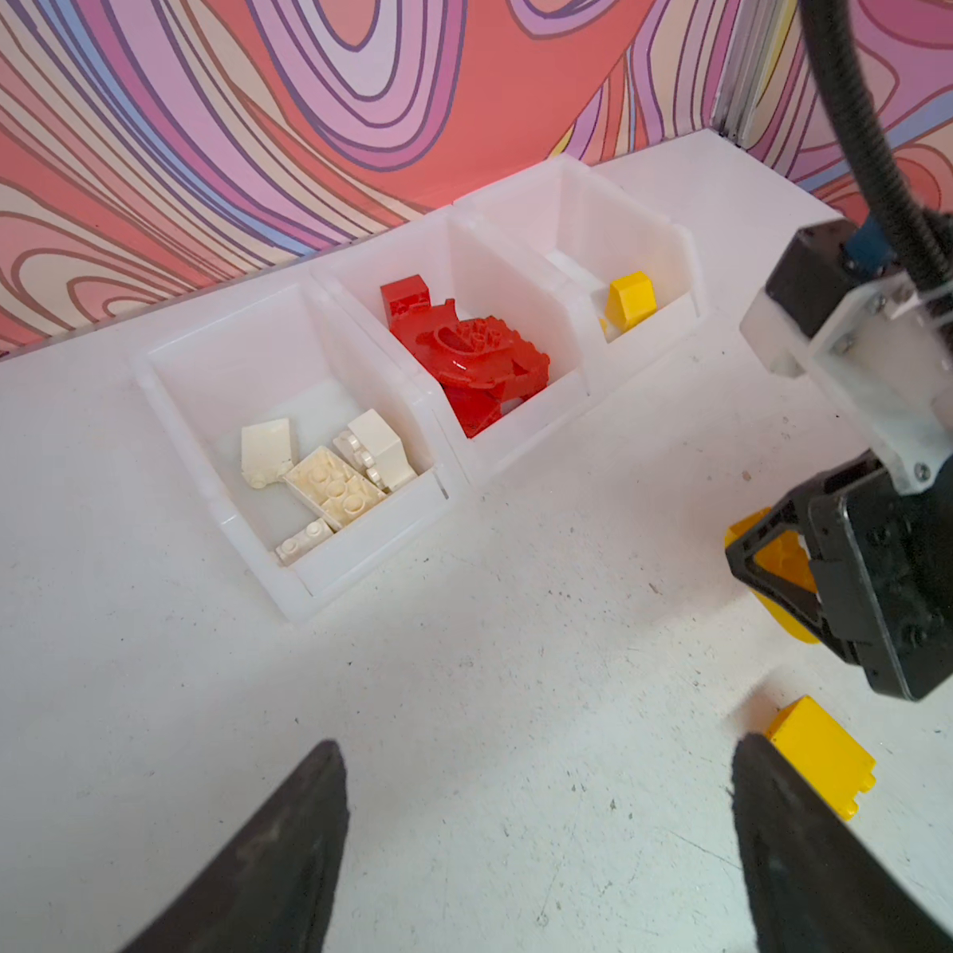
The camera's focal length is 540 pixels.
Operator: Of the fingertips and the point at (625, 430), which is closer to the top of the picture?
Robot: The point at (625, 430)
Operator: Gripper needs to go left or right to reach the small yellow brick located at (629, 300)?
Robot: Right
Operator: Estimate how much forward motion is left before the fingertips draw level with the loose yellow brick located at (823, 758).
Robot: About 10.6 centimetres
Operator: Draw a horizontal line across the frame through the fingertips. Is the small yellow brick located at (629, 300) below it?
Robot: No
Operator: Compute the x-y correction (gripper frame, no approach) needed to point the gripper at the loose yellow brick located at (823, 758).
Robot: Right 14.0 centimetres / down 14.0 centimetres
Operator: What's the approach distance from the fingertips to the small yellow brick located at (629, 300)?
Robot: About 38.6 centimetres
